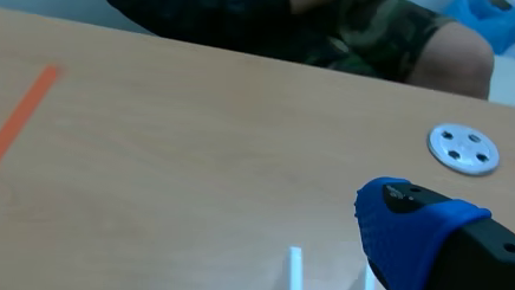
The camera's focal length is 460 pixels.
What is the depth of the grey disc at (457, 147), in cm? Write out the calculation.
Physical span ≈ 8.0 cm
Edges: (427, 137), (499, 161)
Span in the image = √((499 - 427)² + (161 - 137)²) = 76 px
Distance from the camera = focal length · physical span / span in the image = 460 · 8.0 / 76 = 48.4 cm
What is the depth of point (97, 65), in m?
0.558
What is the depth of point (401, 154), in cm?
51.5
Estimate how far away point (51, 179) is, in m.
0.445
